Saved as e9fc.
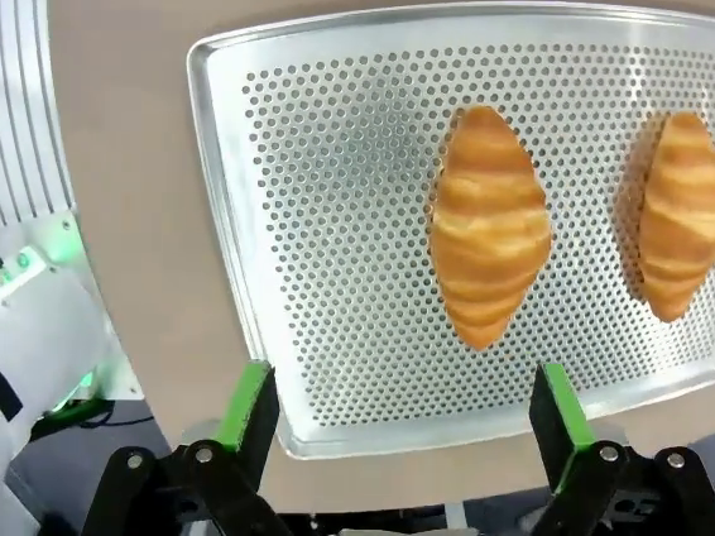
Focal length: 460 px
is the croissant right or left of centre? right
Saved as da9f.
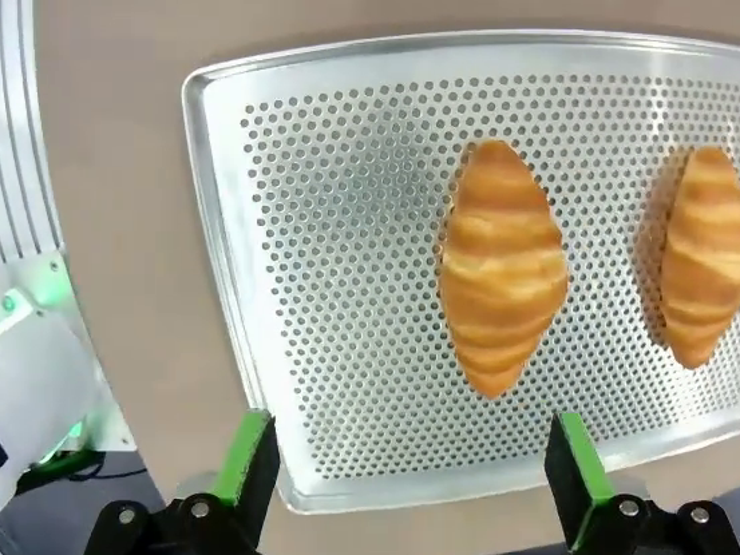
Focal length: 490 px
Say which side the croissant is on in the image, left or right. right
